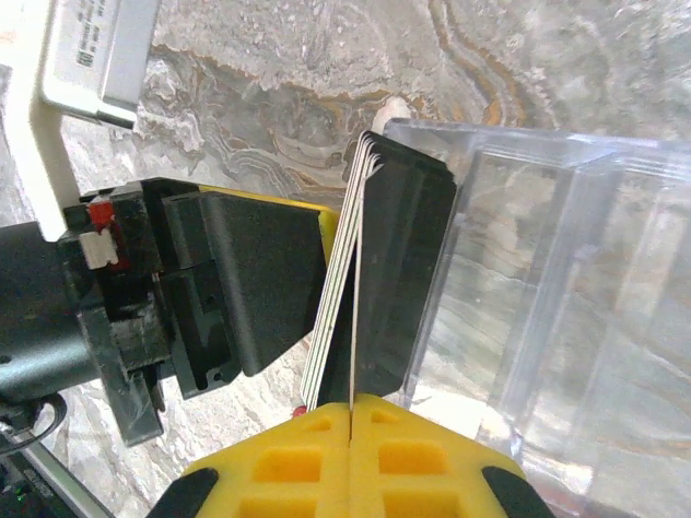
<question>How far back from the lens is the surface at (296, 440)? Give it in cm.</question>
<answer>7.3</answer>
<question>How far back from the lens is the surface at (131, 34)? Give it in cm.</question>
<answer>11.5</answer>
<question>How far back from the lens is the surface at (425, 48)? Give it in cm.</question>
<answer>17.5</answer>
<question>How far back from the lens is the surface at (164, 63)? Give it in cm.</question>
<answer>26.7</answer>
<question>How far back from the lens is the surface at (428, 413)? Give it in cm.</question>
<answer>17.7</answer>
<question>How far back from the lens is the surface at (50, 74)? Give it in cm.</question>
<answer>11.0</answer>
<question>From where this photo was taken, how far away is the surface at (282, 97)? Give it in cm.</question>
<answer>21.6</answer>
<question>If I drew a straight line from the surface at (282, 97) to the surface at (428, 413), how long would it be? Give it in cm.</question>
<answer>16.5</answer>
